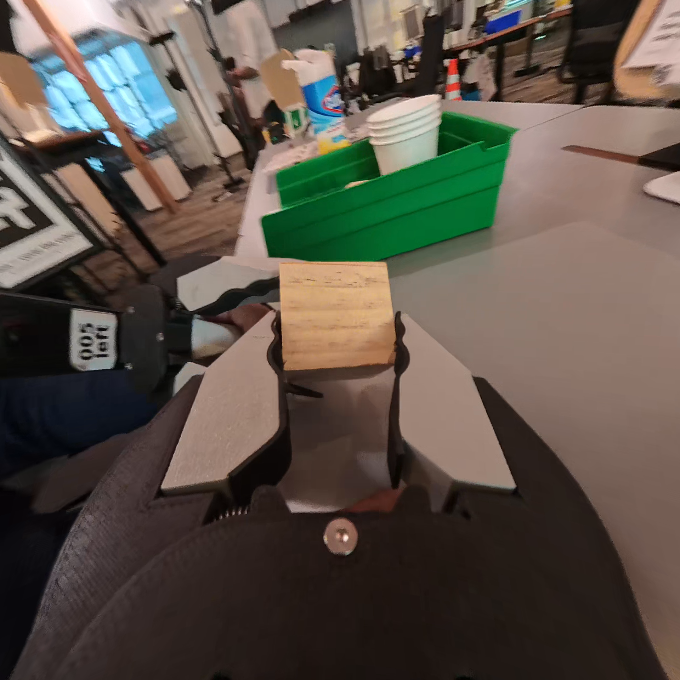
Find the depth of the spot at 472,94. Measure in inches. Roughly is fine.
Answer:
138 in
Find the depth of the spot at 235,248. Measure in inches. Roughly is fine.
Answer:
109 in
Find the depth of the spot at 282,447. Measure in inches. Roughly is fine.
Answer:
3 in
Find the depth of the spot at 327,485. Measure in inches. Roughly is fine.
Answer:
8 in
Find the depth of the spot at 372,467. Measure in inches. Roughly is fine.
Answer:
8 in
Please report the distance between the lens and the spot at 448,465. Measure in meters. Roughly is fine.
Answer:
0.07 m
